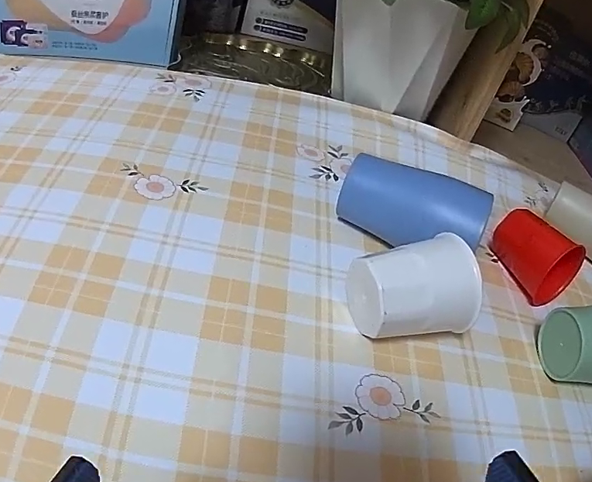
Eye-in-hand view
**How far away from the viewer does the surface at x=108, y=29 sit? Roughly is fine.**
about 54 centimeters

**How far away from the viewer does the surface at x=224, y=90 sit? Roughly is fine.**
about 50 centimeters

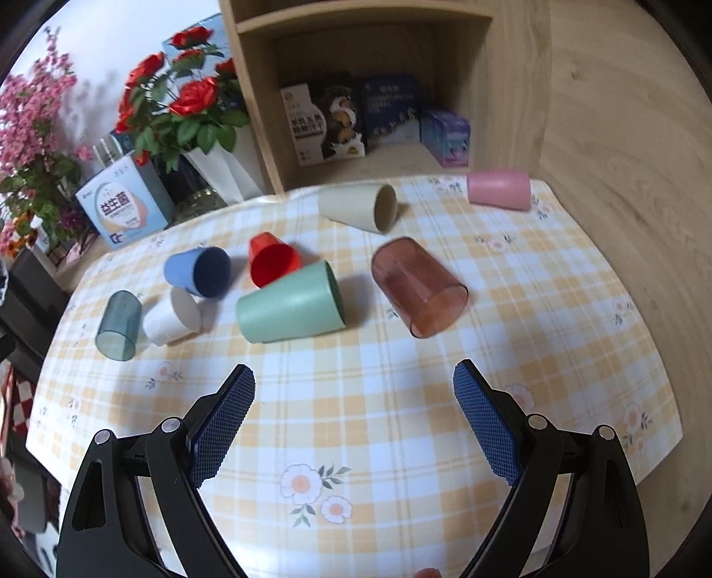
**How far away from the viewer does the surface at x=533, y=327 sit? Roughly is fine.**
about 27 centimeters

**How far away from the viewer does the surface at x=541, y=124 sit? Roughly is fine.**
about 37 centimeters

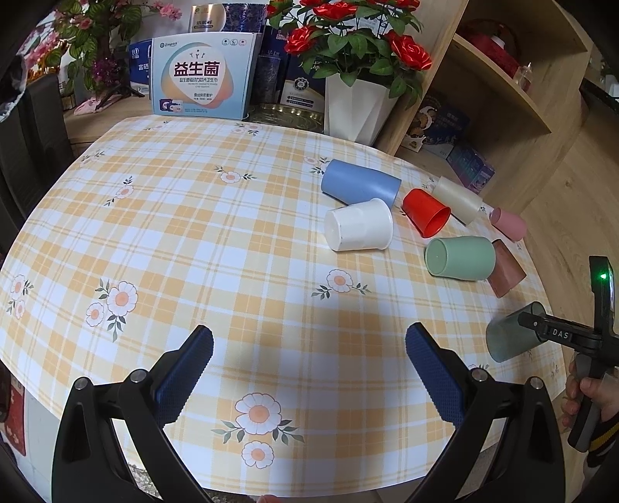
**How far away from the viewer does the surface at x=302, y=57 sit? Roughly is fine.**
about 34 centimeters

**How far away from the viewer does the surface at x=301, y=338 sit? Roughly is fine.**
about 22 centimeters

